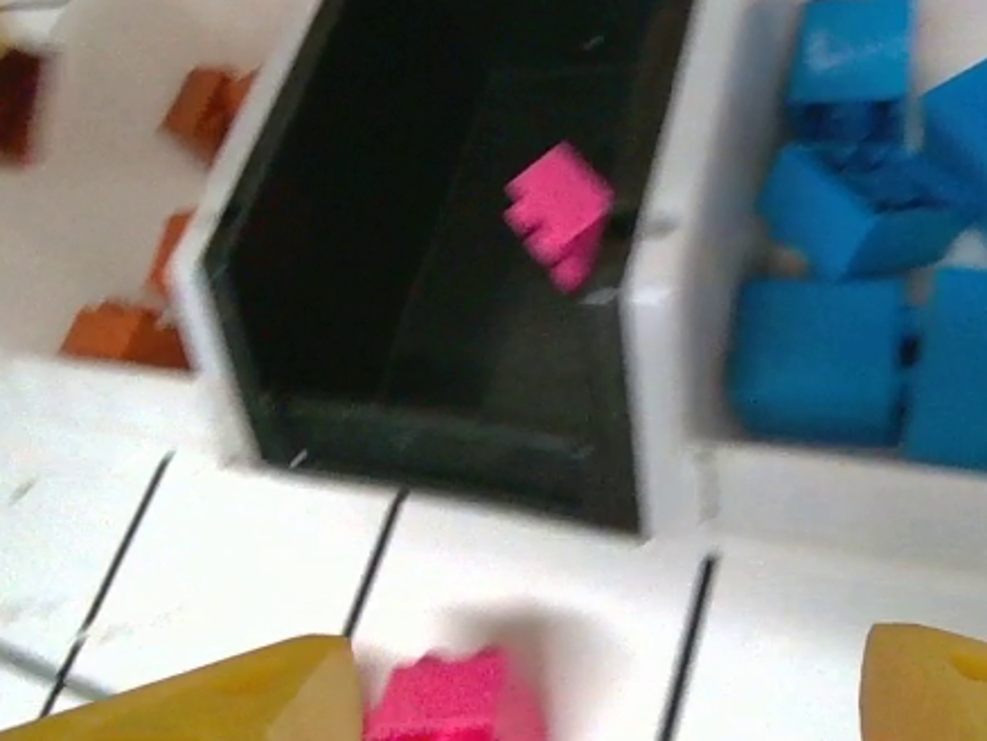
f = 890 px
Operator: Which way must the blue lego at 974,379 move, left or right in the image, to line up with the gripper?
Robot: Left
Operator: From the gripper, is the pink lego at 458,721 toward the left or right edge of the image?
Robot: Left
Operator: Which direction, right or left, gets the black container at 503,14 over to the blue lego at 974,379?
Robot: Right
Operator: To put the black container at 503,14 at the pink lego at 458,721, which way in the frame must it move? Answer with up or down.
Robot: Down
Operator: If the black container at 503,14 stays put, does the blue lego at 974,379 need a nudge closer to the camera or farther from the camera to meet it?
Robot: Farther
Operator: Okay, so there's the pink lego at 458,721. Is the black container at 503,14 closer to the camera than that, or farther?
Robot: Farther
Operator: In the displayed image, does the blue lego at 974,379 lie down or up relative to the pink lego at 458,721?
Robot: Up
